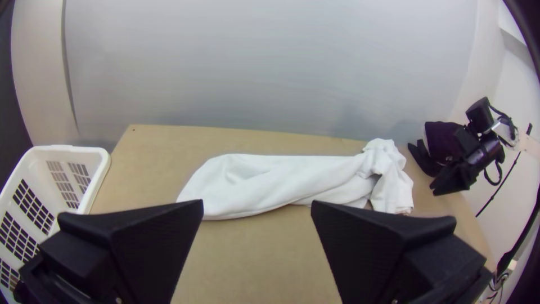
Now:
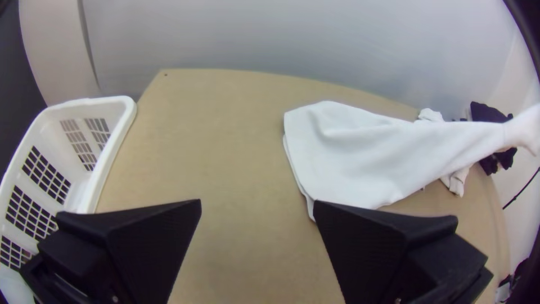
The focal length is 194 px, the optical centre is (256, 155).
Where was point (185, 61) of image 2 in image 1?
[152, 114]
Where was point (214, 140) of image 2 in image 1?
[168, 188]
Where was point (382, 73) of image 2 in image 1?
[330, 113]
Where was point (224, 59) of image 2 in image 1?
[184, 113]
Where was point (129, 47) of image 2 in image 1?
[105, 98]
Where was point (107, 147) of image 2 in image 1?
[88, 190]
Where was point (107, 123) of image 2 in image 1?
[87, 168]
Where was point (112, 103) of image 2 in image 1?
[90, 153]
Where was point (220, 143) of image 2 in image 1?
[172, 190]
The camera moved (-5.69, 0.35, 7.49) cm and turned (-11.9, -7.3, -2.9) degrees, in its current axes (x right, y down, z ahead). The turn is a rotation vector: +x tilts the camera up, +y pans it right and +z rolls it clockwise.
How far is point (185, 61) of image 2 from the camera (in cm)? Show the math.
Same point in image 1: (152, 114)
Lens distortion: too large to triangulate
Depth by eye ≈ 49.0 cm
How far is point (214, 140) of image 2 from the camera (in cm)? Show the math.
Same point in image 1: (168, 188)
Lens distortion: too large to triangulate
Depth by eye ≈ 26.7 cm
